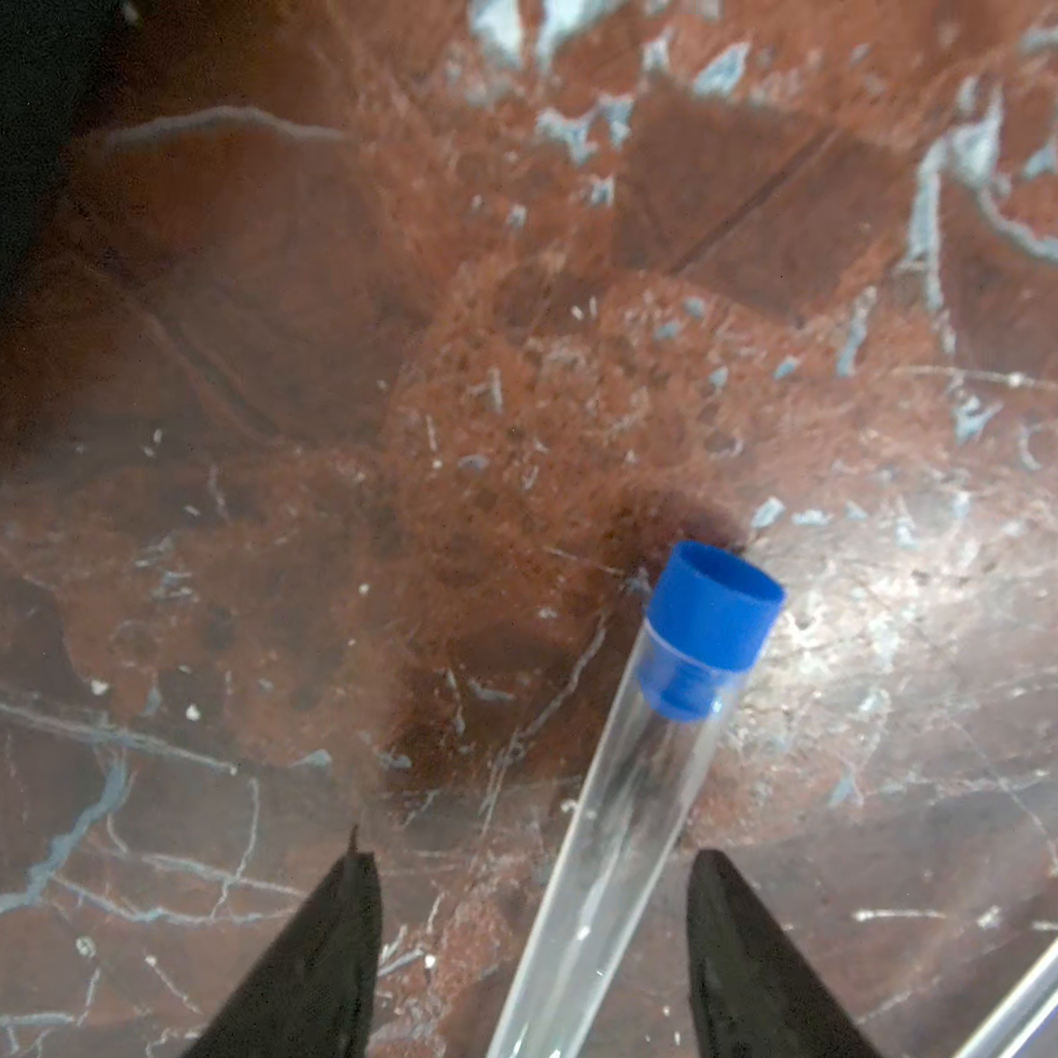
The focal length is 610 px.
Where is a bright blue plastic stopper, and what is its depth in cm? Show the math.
Pixel: (718, 600)
Edges: (648, 609), (754, 662)
Size in the image = √((754 − 648)² + (662 − 609)²) = 119 px
Physical size ≈ 1.4 cm
Distance from the camera = focal length × physical size / size in the image = 610 × 1.4 / 119 = 7.2 cm
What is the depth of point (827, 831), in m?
0.100
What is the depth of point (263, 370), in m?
0.081
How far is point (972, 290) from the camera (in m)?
0.073
